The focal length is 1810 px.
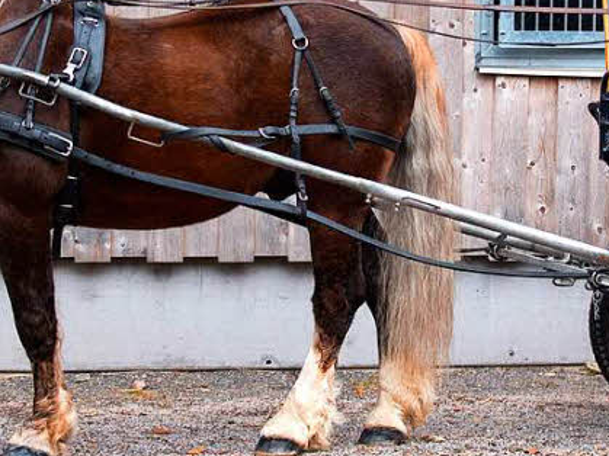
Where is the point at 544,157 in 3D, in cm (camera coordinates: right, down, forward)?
(116, -34, 880)

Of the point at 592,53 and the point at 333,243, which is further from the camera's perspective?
the point at 592,53

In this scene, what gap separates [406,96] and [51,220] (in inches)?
56.9

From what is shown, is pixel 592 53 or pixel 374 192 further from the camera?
pixel 592 53

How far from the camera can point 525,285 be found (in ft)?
29.3

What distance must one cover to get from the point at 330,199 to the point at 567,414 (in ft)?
5.15

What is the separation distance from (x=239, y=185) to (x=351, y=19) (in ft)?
2.52

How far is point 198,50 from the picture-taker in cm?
666

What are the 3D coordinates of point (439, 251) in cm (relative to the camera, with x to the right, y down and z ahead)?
(52, 9, 705)

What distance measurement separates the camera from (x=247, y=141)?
21.9 ft

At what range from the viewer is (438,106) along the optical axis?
279 inches

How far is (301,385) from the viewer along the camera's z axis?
268 inches

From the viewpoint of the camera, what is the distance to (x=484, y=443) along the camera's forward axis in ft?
22.9

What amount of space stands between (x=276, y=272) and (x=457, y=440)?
6.36 feet

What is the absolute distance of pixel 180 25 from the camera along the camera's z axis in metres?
6.69

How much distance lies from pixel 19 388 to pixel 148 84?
221 centimetres

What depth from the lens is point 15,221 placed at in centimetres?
633

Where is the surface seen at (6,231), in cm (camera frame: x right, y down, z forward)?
(-105, 1, 633)

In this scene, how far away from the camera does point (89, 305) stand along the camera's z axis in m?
8.58

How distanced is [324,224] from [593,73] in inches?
100

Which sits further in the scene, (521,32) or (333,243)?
(521,32)
